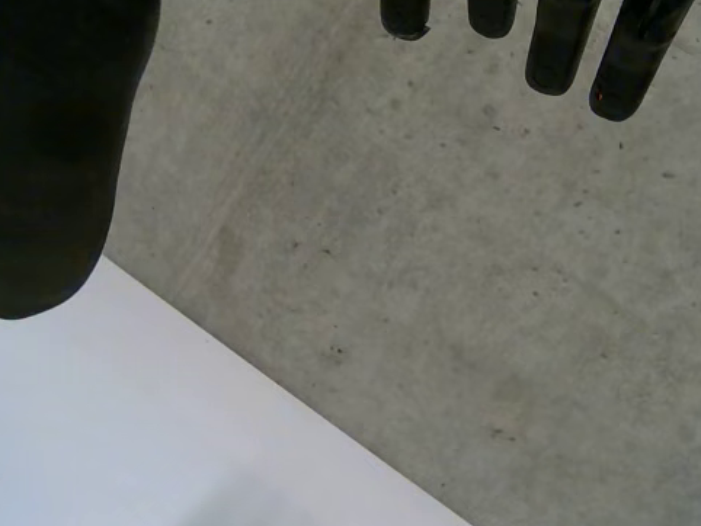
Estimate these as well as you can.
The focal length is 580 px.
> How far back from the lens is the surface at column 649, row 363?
approximately 60 cm
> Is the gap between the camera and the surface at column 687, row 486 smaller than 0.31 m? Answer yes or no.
no
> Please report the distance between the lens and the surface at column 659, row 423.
approximately 60 cm
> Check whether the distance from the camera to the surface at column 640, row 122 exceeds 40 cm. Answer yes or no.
yes
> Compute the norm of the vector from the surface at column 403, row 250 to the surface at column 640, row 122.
approximately 29 cm
